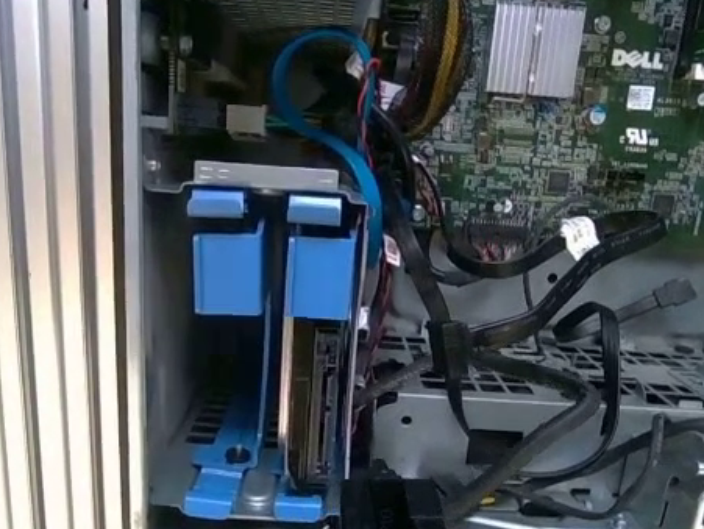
Comparing the surface at (476, 105) with the flat silver-grey hard drive at (320, 398), the object at greater depth is the surface at (476, 105).
The narrow grey metal drive cage at (167, 320) and the flat silver-grey hard drive at (320, 398) sit about 0.067 m from each other.
In this image, the depth of the narrow grey metal drive cage at (167, 320) is roughly 0.230 m.
The z-distance from the camera to the surface at (216, 114) is 0.202 m.
The surface at (186, 415) has a depth from the camera of 0.272 m.
The surface at (506, 119) sits 0.321 m from the camera.
As far as I can tell, the surface at (264, 418) is 0.250 m from the camera.
